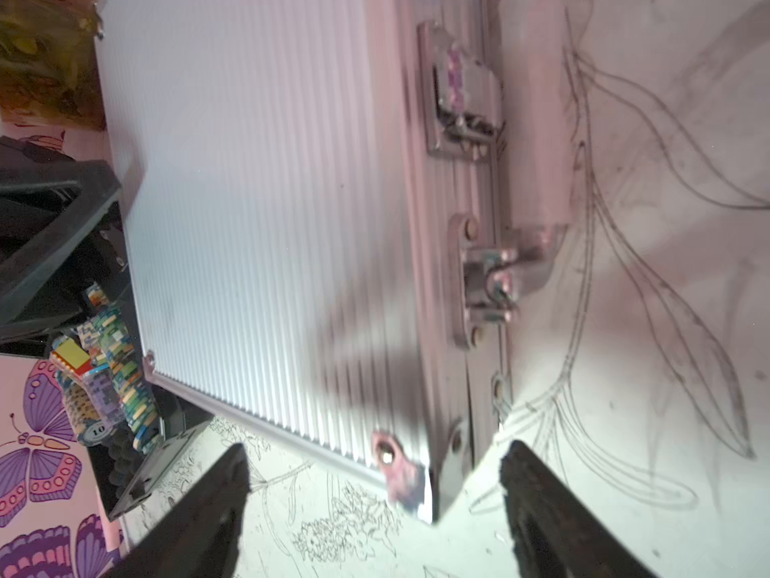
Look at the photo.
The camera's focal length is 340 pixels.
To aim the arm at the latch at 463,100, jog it 21 millimetres right and 85 millimetres up.
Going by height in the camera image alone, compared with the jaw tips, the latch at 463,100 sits higher.
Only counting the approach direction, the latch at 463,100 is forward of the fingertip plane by 31 millimetres.
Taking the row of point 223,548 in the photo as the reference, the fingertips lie above it.
